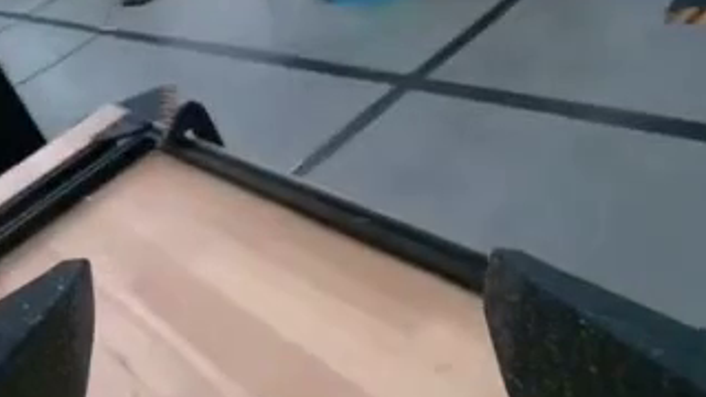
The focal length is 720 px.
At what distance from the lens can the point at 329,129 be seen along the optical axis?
2.41 metres

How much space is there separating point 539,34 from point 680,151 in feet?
2.62

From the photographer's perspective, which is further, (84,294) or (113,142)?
(113,142)

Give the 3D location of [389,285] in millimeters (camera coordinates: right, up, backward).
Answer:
(23, -62, -531)

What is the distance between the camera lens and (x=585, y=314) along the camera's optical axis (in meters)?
0.09

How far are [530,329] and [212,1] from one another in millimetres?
3941

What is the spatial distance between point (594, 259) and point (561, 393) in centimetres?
161.3

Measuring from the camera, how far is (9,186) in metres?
0.83

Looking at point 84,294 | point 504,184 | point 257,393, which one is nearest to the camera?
point 84,294

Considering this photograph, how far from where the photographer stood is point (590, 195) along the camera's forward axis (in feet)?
5.89

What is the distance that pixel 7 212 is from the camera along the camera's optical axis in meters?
0.76

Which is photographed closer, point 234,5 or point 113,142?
point 113,142

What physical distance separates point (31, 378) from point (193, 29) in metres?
3.66

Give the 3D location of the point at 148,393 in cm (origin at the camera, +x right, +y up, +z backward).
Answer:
(-14.7, -14.1, -50.7)

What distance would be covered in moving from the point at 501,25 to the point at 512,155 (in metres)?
0.79

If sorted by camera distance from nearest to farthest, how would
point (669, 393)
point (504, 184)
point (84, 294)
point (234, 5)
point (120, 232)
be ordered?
point (669, 393) → point (84, 294) → point (120, 232) → point (504, 184) → point (234, 5)

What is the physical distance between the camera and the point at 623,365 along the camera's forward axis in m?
0.08

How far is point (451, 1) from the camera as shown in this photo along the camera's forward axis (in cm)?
291.2

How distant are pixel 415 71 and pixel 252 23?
116.7cm

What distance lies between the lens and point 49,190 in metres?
0.78

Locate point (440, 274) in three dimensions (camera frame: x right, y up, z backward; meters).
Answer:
(0.058, -0.053, -0.527)

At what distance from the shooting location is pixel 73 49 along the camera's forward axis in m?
3.94
